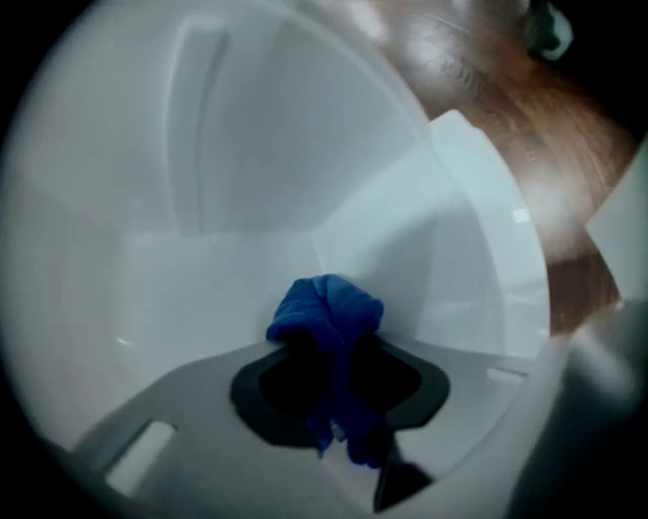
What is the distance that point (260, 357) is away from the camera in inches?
2.32
